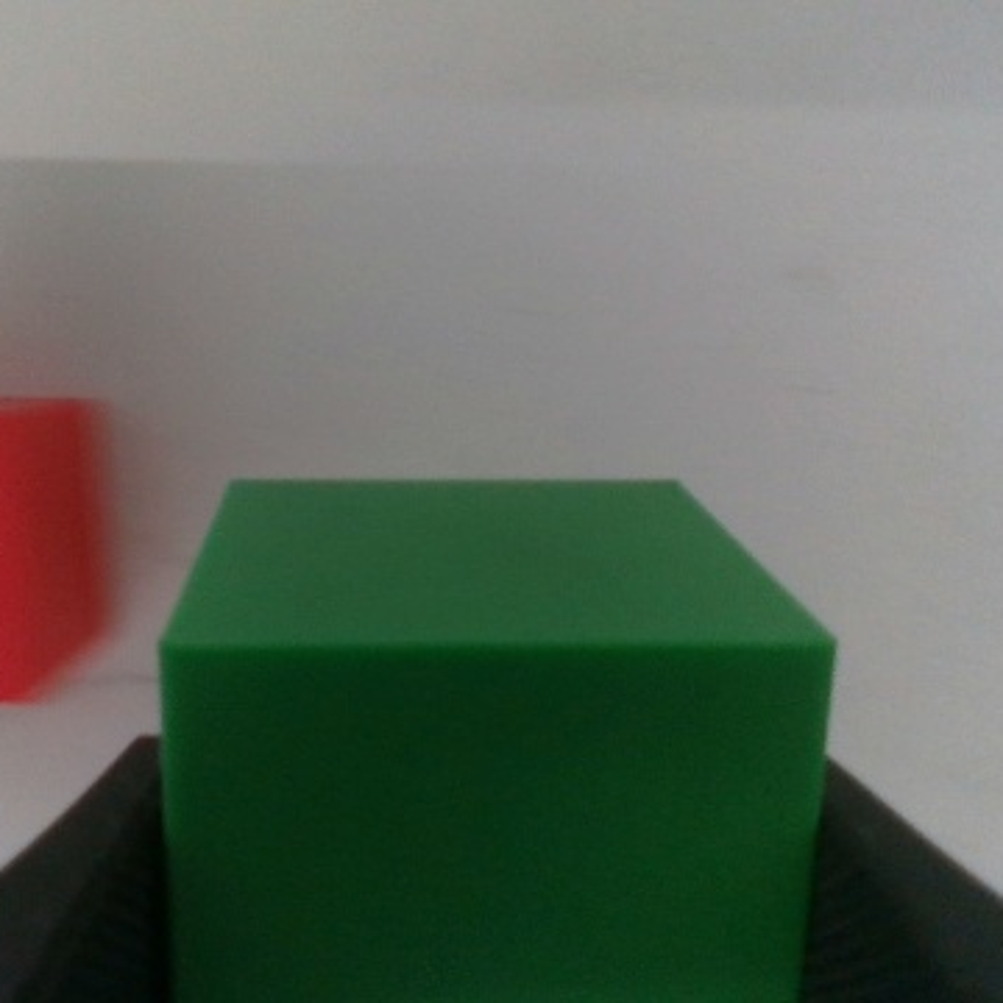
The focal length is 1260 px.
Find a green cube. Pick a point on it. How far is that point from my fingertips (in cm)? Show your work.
Where the fingertips would meet: at (474, 838), depth: about 11.9 cm
Green cube: at (500, 670), depth: about 9.9 cm
Ahead = object depth - fingertip depth = 9.9 - 11.9 = -2.0 cm
Right of the fingertips: about 0.1 cm
Down from the fingertips: about -1.8 cm
Total distance = sqrt(ahead^2 + right^2 + down^2) = sqrt((-2.0)^2 + 0.1^2 + (-1.8)^2) = 2.7 cm
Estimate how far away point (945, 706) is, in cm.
25.6
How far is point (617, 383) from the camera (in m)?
0.250
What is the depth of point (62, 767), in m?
0.267
